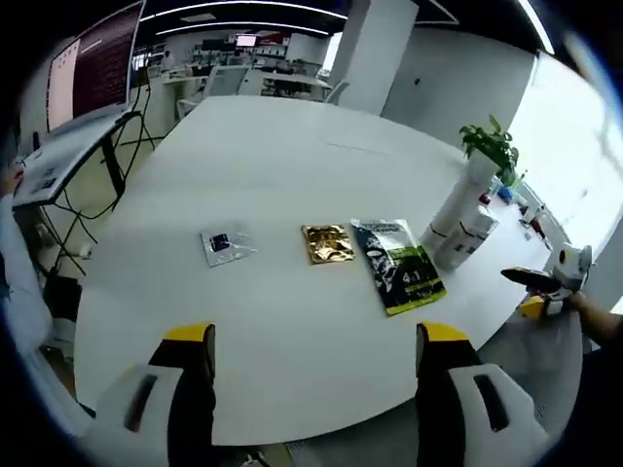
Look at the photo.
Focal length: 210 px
less depth (point column 389, row 377 vs point column 270, row 233): point column 389, row 377
the white table at pixel column 292, row 175 distance from viewpoint: 383 mm
point column 381, row 175 depth beyond the gold sachet at pixel column 327, row 242: 190 mm
point column 245, row 373 camera range: 152 mm
farther from viewpoint the green-black packet at pixel column 397, row 263 vs point column 282, row 89: point column 282, row 89
the small silver sachet at pixel column 229, row 244 observed depth: 246 mm
